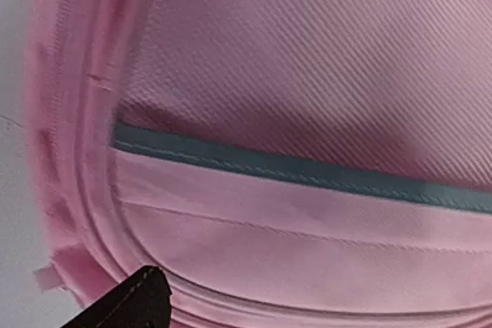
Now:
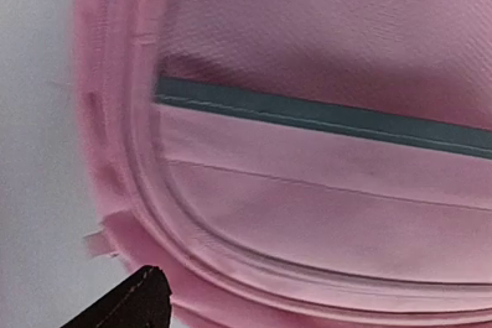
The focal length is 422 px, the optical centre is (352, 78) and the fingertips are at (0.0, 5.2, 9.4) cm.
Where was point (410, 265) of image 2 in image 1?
[347, 298]
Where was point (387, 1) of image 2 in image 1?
[334, 58]
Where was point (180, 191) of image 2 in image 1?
[134, 231]
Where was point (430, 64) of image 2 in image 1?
[372, 119]
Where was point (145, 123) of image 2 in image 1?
[102, 165]
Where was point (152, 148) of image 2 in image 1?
[109, 190]
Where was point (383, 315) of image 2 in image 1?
out of view
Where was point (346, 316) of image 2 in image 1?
out of view
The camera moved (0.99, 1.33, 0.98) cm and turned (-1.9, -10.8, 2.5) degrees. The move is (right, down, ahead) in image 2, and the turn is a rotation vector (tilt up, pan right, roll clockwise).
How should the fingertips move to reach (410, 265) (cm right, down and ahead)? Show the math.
Match in image 1: (347, 298)
Lens distortion: too large to triangulate
Depth by eye ≈ 13.2 cm
Right of the camera ≈ 2.0 cm
Down from the camera ≈ 6.3 cm
Offset = (right, down, depth) - fingertips = (2.0, 6.3, 13.2) - (0.0, 5.2, 9.4) = (2.0, 1.1, 3.8) cm
Between the fingers? no
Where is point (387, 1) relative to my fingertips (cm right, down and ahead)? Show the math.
Match in image 1: (334, 58)
Lens distortion: small
Corrected for the turn = (334, 58) rotated by (1.9, 10.8, -2.5) degrees = (413, 43)
Shift in y = 43 - 1 = 42 px
Pixels from centre = 43 - 78 = -35 px
Depth = (focal length · move down - pixels from centre · move ahead) / shift = (422 · 1.33 - (-35) · 0.98) / 42 = (561.26 - (-34.3)) / 42 = 595.56 / 42 = 14.2 cm
Right of the camera = (x - centre x) · depth / focal length = (387 - 352) · 14.2 / 422 = 1.2 cm
Down from the camera = (y - centre y) · depth / focal length = (1 - 78) · 14.2 / 422 = -2.6 cm
Offset = (right, down, depth) - fingertips = (1.2, -2.6, 14.2) - (0.0, 5.2, 9.4) = (1.2, -7.8, 4.8) cm
Between the fingers? no
